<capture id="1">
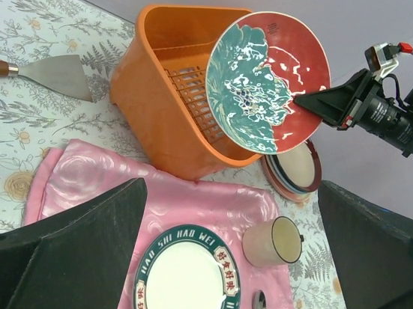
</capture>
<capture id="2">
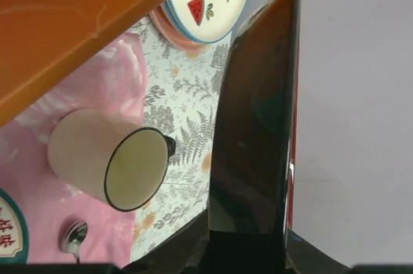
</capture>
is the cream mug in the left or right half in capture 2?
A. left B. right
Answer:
A.
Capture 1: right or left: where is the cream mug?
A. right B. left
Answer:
A.
